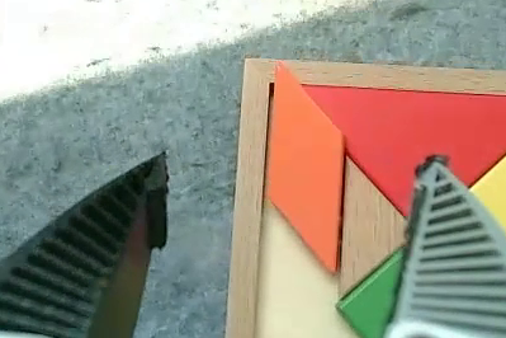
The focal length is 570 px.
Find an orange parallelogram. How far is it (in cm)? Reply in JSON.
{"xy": [304, 167], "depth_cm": 20.5}
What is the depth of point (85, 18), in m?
0.242
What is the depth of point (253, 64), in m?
0.222
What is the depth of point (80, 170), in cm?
22.6
